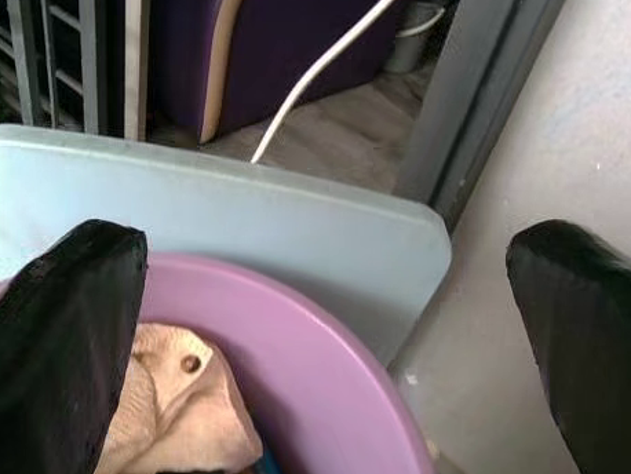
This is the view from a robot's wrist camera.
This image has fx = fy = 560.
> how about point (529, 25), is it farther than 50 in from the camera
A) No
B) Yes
A) No
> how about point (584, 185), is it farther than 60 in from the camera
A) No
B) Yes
A) No
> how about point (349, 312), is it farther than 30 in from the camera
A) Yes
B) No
B) No
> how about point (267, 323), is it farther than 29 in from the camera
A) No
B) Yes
A) No
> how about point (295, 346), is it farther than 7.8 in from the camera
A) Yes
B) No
A) Yes
